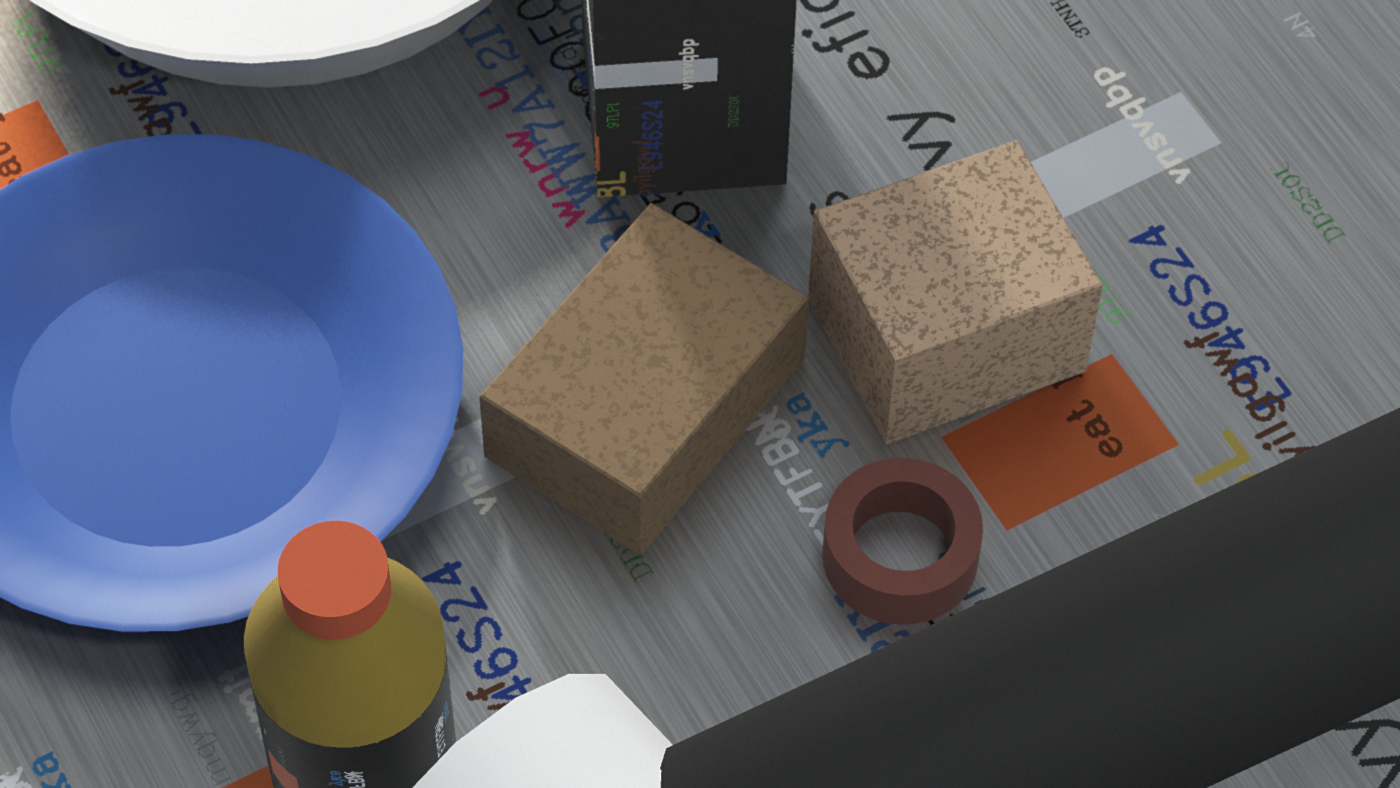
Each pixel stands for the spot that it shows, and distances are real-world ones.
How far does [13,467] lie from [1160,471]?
365 millimetres

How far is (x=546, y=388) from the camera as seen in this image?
1.085 meters

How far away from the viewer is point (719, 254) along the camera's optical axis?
43.80 inches

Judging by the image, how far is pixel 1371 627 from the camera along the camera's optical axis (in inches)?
27.10

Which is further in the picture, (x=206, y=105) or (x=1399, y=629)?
(x=206, y=105)

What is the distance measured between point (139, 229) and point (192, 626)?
159mm

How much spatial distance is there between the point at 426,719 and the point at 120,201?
0.252 m

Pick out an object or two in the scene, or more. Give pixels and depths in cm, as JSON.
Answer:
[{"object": "bottle", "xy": [348, 665], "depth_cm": 95.5}, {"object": "box", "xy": [952, 291], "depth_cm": 108.9}]

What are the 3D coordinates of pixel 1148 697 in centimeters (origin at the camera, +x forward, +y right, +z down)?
(68.8, 8.9, 6.0)

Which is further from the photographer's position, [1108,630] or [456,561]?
[456,561]

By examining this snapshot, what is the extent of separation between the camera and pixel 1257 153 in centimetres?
118.3

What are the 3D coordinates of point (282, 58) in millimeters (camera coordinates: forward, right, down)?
(1143, -137, -110)

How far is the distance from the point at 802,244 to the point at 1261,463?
168 millimetres

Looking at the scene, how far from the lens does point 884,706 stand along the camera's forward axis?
696 mm

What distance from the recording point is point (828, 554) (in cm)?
108.2

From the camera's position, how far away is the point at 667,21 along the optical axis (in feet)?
3.583

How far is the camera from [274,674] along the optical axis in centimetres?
96.4
